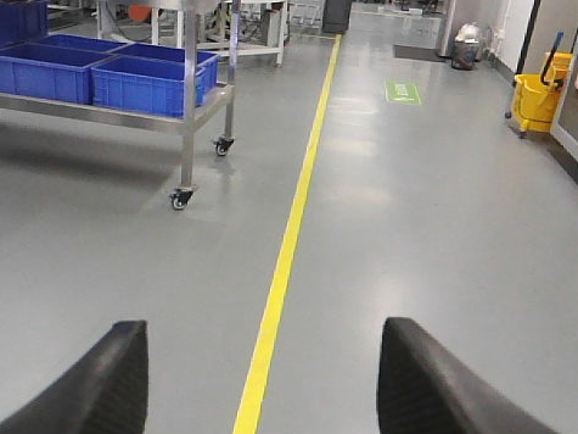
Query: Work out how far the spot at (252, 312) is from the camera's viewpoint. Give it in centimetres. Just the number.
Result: 194.9
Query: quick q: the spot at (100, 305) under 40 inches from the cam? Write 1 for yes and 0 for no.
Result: 0
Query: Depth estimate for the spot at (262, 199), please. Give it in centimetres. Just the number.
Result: 276.3
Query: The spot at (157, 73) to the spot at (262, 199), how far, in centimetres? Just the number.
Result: 74.1
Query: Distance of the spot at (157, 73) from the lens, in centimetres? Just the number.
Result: 270.6
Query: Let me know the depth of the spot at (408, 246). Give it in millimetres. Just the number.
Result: 2489
